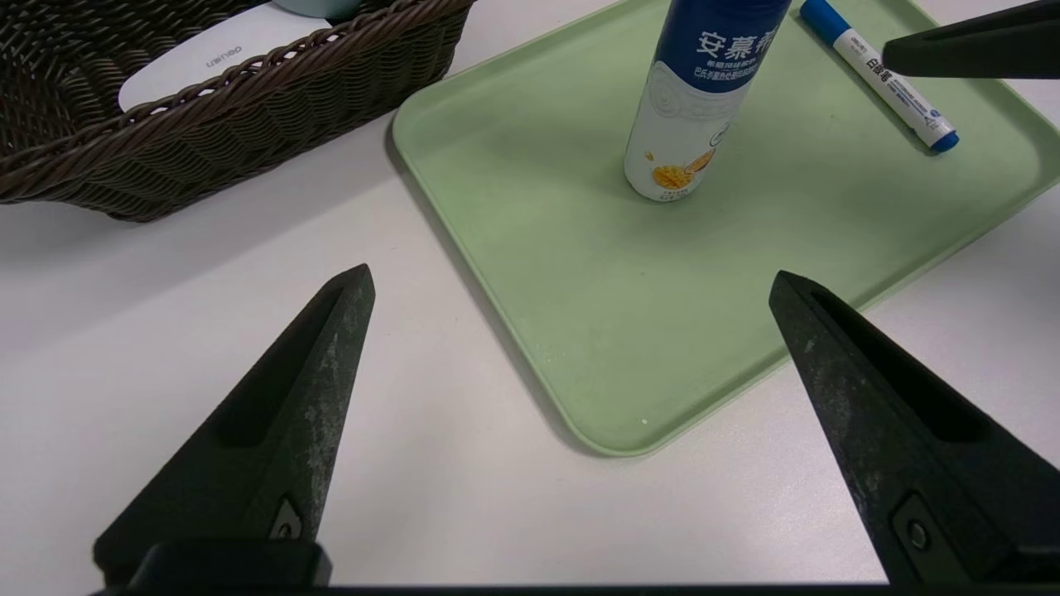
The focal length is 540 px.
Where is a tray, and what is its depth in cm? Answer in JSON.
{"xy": [627, 278], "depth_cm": 32.2}
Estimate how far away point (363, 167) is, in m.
0.352
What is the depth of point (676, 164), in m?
0.296
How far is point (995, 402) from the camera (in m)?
0.298
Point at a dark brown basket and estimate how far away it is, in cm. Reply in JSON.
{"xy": [130, 164], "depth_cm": 26.4}
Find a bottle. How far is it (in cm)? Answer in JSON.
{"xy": [719, 31], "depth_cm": 21.8}
